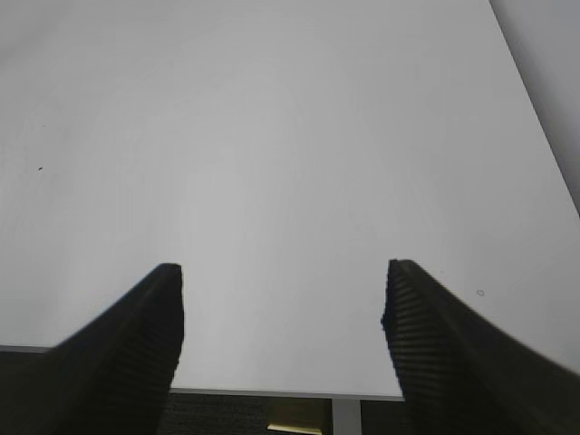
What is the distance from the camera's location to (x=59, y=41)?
448mm

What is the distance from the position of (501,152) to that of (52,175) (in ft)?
1.312

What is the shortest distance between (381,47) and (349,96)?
0.273ft

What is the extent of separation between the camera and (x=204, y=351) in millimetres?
313

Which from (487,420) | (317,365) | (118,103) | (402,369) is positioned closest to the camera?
(487,420)

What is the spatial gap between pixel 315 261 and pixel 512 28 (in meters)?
0.397

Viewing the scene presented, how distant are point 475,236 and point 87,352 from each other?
1.144 ft

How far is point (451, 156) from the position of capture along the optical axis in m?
0.415

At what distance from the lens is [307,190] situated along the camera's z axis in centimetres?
38.7

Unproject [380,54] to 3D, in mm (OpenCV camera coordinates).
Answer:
(94, -157, 480)

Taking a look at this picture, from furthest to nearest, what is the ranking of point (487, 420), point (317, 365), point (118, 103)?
point (118, 103) > point (317, 365) > point (487, 420)

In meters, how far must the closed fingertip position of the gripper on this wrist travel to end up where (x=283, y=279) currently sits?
0.226

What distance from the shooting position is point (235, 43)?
0.478 metres

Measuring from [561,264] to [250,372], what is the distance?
26.1 cm

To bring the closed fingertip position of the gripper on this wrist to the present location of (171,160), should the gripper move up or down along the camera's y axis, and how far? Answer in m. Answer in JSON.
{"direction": "up", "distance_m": 0.060}

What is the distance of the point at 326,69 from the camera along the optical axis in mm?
466

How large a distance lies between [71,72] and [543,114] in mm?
482

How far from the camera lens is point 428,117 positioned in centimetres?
43.8

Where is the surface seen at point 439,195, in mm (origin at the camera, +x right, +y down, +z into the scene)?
(129, -5, 392)

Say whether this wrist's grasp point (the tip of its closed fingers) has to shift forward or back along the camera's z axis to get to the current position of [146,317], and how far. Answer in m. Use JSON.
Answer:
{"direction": "back", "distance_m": 0.030}

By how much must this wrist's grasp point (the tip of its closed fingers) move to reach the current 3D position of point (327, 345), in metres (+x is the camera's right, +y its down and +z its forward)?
(0.026, 0.079, 0.198)

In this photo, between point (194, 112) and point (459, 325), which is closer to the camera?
point (459, 325)

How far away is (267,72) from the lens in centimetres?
46.0

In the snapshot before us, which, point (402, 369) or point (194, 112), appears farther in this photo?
point (194, 112)

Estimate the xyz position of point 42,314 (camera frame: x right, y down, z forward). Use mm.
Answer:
(-178, 81, 320)

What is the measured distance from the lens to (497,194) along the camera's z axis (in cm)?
39.5

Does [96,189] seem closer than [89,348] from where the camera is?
No
